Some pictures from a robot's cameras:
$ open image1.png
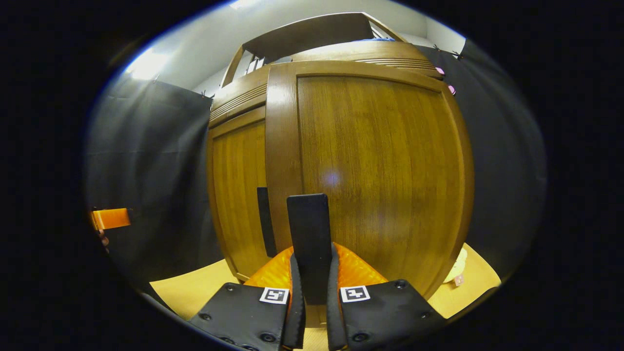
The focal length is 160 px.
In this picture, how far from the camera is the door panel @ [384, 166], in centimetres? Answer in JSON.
{"result_cm": 13.6}
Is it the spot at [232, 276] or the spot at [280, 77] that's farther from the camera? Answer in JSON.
{"result": "spot at [232, 276]"}
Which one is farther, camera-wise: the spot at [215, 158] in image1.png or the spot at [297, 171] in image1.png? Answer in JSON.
{"result": "spot at [215, 158] in image1.png"}
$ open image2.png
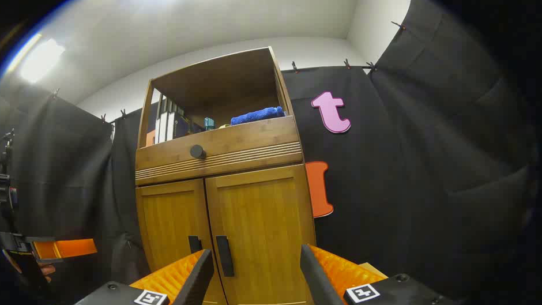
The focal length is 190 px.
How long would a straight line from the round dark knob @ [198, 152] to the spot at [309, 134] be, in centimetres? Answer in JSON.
{"result_cm": 69.4}
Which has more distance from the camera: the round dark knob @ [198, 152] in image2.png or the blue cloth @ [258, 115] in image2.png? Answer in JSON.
{"result": "blue cloth"}
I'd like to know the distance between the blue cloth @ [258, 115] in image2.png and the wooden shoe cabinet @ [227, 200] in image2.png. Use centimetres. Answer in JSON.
{"result_cm": 32.4}
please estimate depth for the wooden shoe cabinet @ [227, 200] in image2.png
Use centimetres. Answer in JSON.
{"result_cm": 49.2}
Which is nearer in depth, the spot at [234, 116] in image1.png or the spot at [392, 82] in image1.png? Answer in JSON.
{"result": "spot at [392, 82] in image1.png"}
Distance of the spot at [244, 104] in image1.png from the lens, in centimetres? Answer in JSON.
{"result_cm": 29.5}
